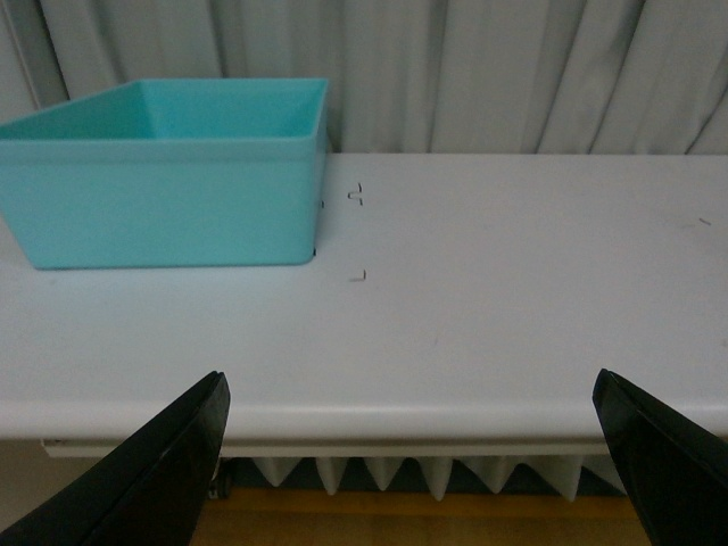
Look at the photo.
Find the depth of point column 664, row 428.
Answer: 0.079 m
In this picture, how far from the camera is point column 138, row 413?
Answer: 0.278 m
Depth reading at point column 584, row 120?
Answer: 0.599 m
How far does point column 504, row 109 lie from the point of view of this shot?
Answer: 0.582 m
distance point column 138, row 413 and point column 584, row 120
Answer: 0.614 m
what is distance between point column 664, row 428 and point column 504, row 109
Answer: 0.574 m
For this image, determine the depth of point column 23, row 40.
Answer: 0.516 m
